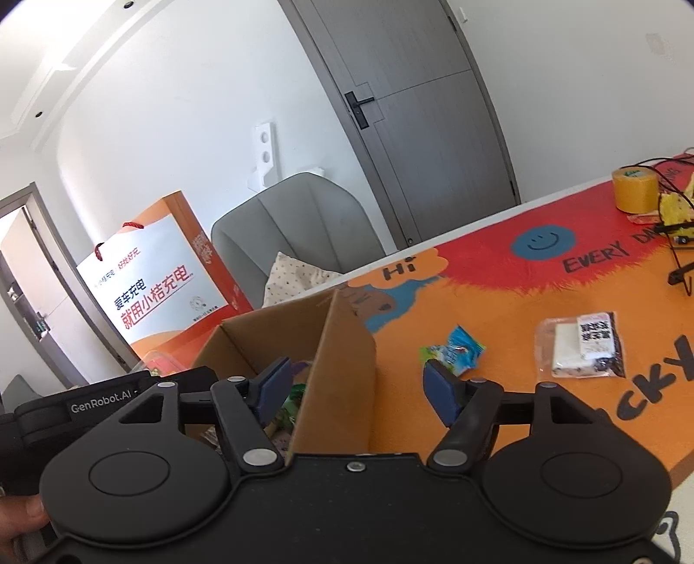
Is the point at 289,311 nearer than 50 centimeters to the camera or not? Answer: yes
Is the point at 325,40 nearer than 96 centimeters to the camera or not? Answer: no
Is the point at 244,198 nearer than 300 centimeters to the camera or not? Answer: yes
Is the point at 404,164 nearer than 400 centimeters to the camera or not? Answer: yes
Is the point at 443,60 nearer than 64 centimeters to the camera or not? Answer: no
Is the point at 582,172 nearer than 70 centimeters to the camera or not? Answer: no
